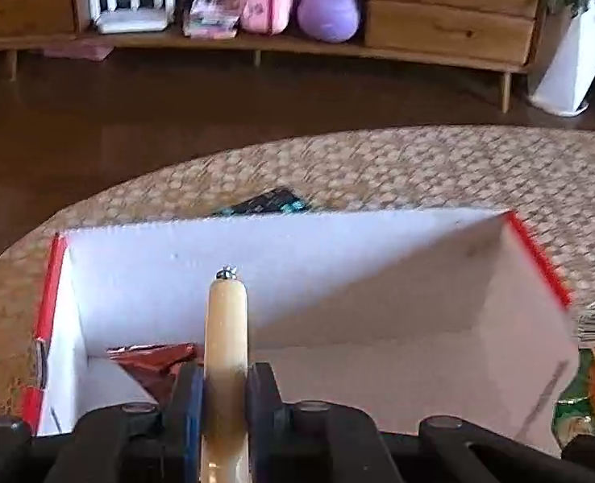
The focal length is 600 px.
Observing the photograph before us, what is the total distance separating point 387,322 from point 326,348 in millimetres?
45

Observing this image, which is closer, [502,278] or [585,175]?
[502,278]

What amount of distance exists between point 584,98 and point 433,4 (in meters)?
0.703

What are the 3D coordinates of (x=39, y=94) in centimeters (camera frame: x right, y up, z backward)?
(-79.1, 46.0, -171.3)

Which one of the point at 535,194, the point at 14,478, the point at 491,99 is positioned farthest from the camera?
the point at 491,99

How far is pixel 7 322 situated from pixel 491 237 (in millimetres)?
340

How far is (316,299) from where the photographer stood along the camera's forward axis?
0.383 metres

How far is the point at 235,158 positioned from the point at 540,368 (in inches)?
14.23

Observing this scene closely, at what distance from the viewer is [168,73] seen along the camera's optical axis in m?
1.830

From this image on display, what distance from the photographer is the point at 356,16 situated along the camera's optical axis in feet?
5.334

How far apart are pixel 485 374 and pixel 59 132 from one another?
4.802 ft

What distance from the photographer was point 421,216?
0.359 m

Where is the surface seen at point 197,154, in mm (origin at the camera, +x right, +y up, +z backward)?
(-253, 220, -1508)

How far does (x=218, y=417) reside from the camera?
129mm

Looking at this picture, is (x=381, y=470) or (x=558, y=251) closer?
(x=381, y=470)

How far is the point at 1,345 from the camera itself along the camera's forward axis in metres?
0.381

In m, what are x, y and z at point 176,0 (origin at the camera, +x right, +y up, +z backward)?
(-0.363, 0.751, -1.742)

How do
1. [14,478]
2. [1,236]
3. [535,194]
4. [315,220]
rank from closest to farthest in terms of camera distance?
[14,478]
[315,220]
[535,194]
[1,236]

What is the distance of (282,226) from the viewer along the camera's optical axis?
0.347m

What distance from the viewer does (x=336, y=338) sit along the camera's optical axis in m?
0.407

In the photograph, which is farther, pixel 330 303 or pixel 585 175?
pixel 585 175

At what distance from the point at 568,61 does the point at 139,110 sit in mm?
1303

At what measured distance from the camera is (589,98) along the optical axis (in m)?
1.902
